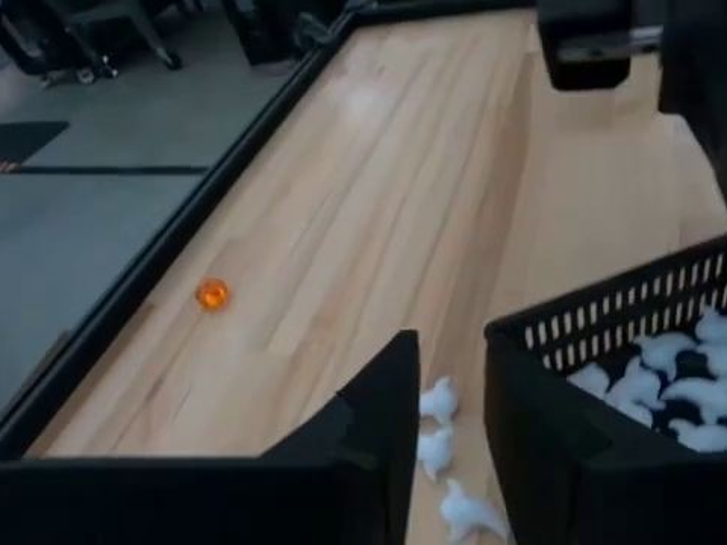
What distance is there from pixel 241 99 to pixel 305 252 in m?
2.767

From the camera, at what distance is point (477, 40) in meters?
0.577

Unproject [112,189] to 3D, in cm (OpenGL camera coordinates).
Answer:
(-122.5, 40.6, -253.7)

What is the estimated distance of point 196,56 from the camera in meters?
3.607

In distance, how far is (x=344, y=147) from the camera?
1.614 feet

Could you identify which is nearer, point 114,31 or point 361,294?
point 361,294

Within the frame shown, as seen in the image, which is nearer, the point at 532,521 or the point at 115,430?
the point at 532,521

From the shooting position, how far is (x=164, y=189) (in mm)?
2392

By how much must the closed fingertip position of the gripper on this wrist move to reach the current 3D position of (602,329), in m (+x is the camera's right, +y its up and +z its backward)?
(0.102, -0.009, -0.133)

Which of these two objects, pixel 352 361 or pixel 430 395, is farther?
pixel 352 361

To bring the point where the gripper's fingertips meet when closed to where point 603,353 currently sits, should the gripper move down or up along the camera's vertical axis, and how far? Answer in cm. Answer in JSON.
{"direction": "down", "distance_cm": 2.3}

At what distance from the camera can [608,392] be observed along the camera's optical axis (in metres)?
0.238

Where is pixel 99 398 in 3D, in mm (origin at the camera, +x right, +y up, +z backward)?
(-180, -87, -352)

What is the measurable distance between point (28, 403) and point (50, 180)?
2935 millimetres

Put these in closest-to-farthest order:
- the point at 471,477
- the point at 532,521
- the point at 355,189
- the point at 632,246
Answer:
the point at 532,521 → the point at 471,477 → the point at 632,246 → the point at 355,189

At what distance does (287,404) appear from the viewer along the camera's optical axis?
0.305 meters

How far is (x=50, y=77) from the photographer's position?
409.8cm

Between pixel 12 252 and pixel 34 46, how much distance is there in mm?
2408

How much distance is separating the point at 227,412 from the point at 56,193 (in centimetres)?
285.8

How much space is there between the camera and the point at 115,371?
1.202ft

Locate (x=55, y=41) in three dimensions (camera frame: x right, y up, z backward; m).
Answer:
(-2.229, 1.682, -3.791)

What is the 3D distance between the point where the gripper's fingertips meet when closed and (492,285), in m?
0.222

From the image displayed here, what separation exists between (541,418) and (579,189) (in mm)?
330

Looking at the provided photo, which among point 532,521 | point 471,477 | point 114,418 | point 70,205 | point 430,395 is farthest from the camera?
point 70,205

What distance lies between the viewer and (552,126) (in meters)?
0.419

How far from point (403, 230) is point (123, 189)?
2465 mm

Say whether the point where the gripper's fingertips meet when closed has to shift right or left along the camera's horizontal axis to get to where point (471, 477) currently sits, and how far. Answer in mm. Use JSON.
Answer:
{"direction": "right", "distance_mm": 34}
